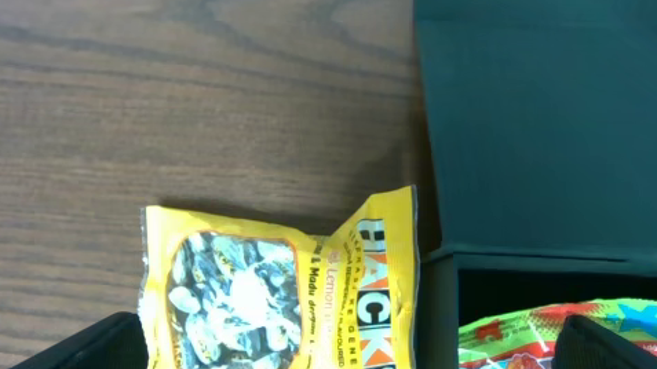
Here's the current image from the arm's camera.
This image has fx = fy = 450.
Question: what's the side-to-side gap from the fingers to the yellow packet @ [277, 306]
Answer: Left 35 millimetres

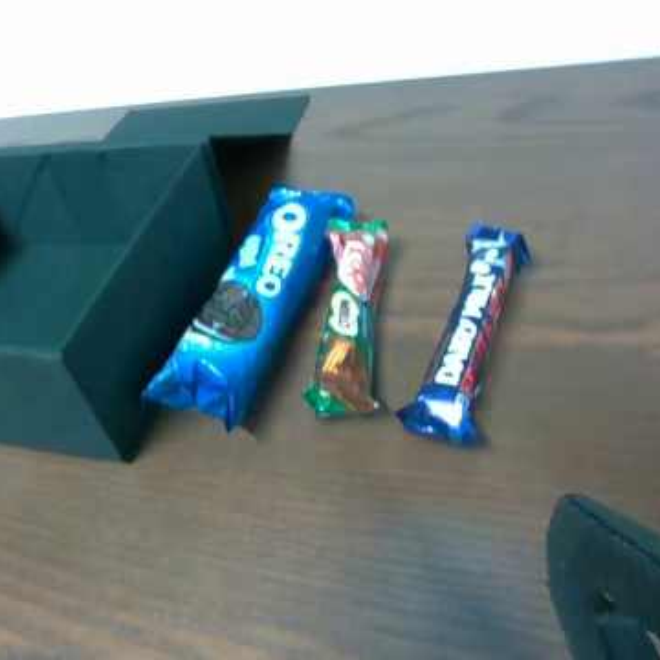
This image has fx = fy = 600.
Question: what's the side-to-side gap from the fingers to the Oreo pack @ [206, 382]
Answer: Left 22 millimetres

